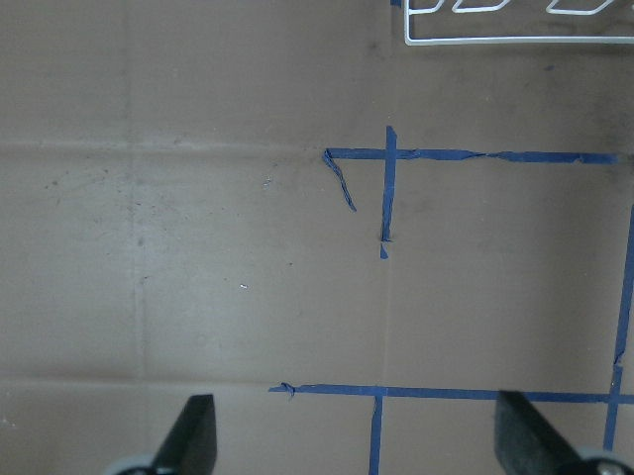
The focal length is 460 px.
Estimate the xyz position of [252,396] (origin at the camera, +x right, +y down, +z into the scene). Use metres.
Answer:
(-0.074, 0.169, 0.479)

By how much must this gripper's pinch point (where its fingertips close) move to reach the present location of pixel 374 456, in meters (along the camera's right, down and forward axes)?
(0.045, 0.176, 0.325)

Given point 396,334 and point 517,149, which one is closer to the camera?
point 517,149

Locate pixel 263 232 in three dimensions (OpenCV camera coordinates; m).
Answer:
(-0.059, -0.003, 0.455)

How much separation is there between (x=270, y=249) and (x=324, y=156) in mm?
106

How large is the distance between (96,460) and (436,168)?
474 millimetres

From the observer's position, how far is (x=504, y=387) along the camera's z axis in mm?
470

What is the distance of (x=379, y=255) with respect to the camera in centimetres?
45.5

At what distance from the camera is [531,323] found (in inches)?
18.10

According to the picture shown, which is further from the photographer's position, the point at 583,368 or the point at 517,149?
the point at 583,368

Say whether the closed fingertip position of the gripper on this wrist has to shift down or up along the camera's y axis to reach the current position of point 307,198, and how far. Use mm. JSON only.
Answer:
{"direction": "up", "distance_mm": 96}

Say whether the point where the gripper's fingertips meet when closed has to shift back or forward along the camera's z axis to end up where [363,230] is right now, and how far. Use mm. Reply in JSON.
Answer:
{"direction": "forward", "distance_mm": 292}

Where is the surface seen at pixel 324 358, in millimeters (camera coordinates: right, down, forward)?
(2, 128, 471)

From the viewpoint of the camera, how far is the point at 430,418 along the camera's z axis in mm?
477

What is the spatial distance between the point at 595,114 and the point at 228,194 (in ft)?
1.175

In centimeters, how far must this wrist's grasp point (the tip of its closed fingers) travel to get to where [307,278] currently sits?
30.2

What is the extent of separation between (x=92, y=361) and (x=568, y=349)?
1.607 feet

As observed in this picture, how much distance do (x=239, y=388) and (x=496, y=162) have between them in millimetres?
345

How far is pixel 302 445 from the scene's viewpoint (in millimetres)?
486

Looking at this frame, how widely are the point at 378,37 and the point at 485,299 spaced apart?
0.274m

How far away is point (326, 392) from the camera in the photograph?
476 mm

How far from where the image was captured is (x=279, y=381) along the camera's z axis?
0.476 metres

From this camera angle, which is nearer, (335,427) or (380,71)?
(380,71)

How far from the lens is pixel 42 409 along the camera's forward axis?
48.8 cm

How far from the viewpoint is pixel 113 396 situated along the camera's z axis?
484 mm
